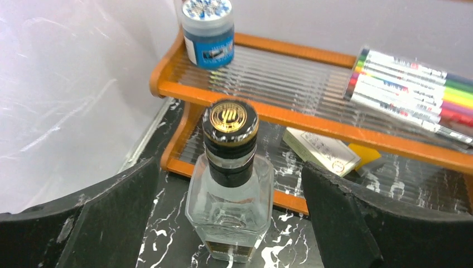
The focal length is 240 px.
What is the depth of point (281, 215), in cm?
36.6
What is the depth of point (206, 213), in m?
0.182
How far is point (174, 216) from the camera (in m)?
0.366
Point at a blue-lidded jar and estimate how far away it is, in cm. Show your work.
Position in the image: (207, 14)
Edges: (184, 34), (233, 34)
Span in pixels = 233 - 184 = 49 px
True span ≈ 6.1 cm
Depth = focal length · true span / span in pixels = 240 · 6.1 / 49 = 29.9 cm
